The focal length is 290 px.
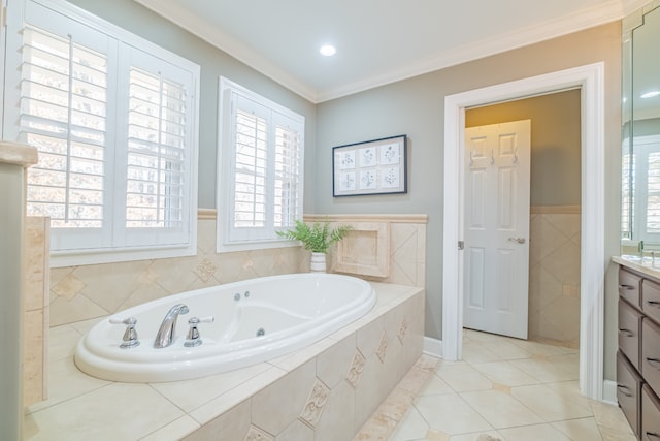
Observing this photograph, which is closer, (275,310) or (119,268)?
(119,268)

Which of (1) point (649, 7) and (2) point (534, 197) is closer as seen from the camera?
(1) point (649, 7)

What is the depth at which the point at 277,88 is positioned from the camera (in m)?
2.62

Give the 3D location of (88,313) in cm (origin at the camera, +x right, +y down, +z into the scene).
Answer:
(-125, 48, 151)

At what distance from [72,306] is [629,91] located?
3271 millimetres

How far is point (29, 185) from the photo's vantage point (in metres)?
1.30

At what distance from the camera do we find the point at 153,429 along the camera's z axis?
73 centimetres

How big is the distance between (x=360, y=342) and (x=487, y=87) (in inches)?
78.4

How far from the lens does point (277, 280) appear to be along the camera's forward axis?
2.29m

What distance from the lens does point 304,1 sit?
1756 millimetres

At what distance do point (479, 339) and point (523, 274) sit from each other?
0.71 m

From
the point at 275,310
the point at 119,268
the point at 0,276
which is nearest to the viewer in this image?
the point at 0,276

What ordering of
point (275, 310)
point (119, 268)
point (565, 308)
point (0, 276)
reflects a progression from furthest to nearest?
point (565, 308) → point (275, 310) → point (119, 268) → point (0, 276)

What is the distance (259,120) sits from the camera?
2410 millimetres

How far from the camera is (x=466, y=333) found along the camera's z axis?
283cm

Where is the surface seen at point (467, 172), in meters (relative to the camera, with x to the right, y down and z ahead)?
(1.38, -0.48, 2.94)

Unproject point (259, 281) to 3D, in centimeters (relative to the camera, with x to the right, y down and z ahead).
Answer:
(-53, 46, 219)

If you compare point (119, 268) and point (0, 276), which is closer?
point (0, 276)

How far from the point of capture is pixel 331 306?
232cm

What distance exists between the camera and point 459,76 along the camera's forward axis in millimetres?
2260

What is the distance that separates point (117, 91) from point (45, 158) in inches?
19.6

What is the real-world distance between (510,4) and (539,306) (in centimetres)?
249

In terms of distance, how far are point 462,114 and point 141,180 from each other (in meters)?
2.28
